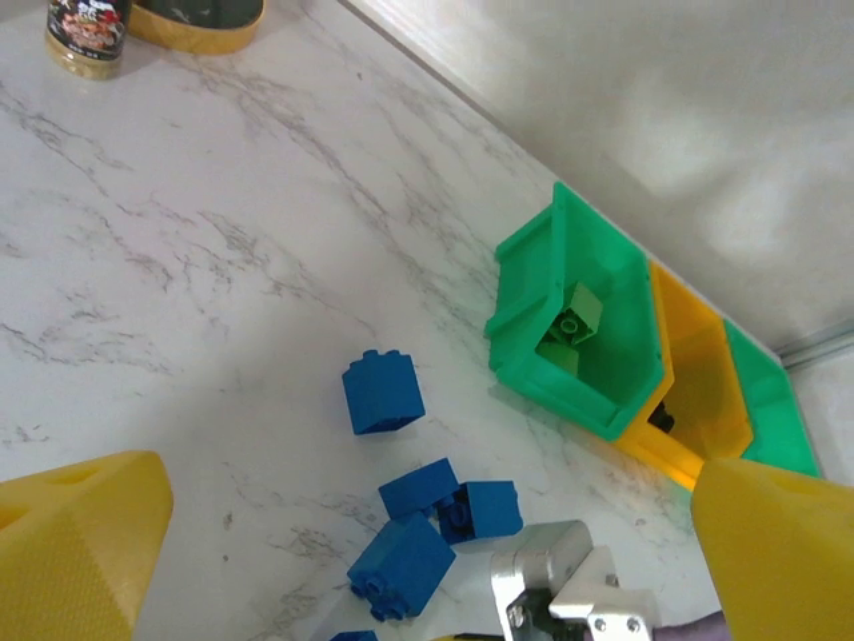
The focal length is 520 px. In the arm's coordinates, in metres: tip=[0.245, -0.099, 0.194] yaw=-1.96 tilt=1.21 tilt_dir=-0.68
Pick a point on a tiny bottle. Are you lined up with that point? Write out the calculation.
Tiny bottle: pixel (84, 36)
Going straight down, the gripper lands at: (164, 583)
Gap right in the image ≈ -0.123 m
Gap up in the image ≈ 0.260 m
Image right, in the arm's axes = (cos(yaw), sin(yaw)) = (cos(-1.96), sin(-1.96)) = (-0.379, -0.925)
Image up, in the arm's axes = (-sin(yaw), cos(yaw)) = (0.925, -0.379)
Move = gap right × image right + gap up × image up = -0.123 × (-0.379, -0.925) + 0.260 × (0.925, -0.379) = (0.287, 0.015) m
Goal = tip + move = (0.245, -0.099) + (0.287, 0.015) = (0.532, -0.084) m
Length of the move = √(0.287² + 0.015²) = 0.287 m
Lined up (within 0.02 m)? 0.287 ≥ 0.02, so no
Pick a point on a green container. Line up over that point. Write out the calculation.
Green container: pixel (547, 261)
Going straight down, the gripper lands at: (164, 583)
Gap right in the image ≈ 0.193 m
Gap up in the image ≈ 0.228 m
Image right, in the arm's axes = (cos(yaw), sin(yaw)) = (cos(-1.96), sin(-1.96)) = (-0.379, -0.925)
Image up, in the arm's axes = (-sin(yaw), cos(yaw)) = (0.925, -0.379)
Move = gap right × image right + gap up × image up = 0.193 × (-0.379, -0.925) + 0.228 × (0.925, -0.379) = (0.138, -0.265) m
Goal = tip + move = (0.245, -0.099) + (0.138, -0.265) = (0.383, -0.364) m
Length of the move = √(0.138² + (-0.265)²) = 0.299 m
Lined up already (within 0.02 m)? 0.299 ≥ 0.02, so no
